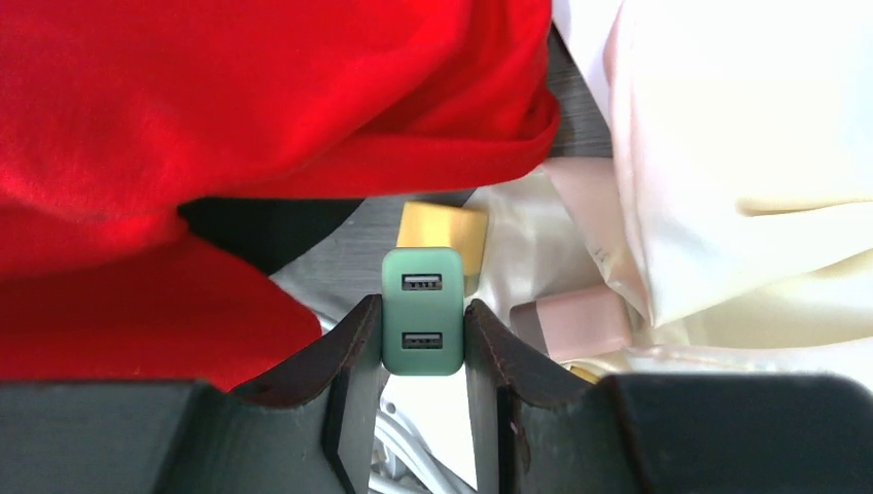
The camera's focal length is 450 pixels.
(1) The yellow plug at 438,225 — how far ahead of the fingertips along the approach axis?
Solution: 6.4 centimeters forward.
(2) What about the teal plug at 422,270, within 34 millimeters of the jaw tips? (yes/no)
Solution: yes
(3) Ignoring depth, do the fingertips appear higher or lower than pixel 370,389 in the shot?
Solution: Higher.
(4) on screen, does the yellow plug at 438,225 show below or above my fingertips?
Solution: Above.
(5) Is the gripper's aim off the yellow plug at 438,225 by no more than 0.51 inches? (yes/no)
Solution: no
